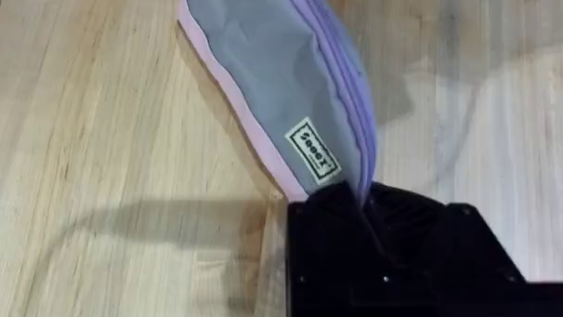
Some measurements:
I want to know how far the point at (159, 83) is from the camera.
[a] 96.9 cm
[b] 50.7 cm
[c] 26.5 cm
[c]
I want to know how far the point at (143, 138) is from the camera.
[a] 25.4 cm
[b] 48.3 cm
[a]
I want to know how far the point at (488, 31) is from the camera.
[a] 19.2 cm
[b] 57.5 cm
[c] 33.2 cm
[c]
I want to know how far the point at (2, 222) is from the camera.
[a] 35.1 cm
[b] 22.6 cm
[b]
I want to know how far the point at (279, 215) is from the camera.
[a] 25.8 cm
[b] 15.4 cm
[a]
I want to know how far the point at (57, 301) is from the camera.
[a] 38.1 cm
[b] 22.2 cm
[b]
